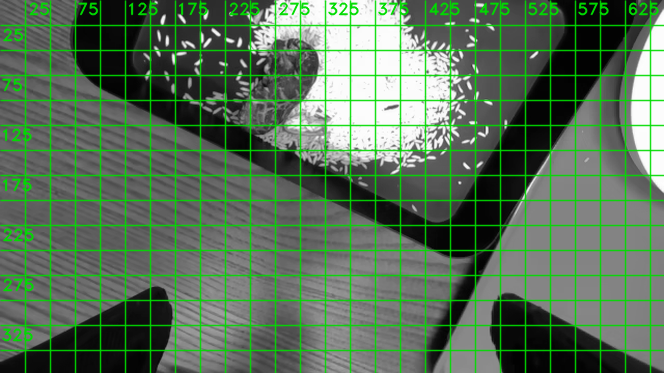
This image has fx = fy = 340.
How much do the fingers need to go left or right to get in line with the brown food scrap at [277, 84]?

Left 3.3cm.

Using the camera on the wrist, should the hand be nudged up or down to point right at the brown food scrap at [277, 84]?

Up.

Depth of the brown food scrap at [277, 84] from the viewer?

Around 20.0cm.

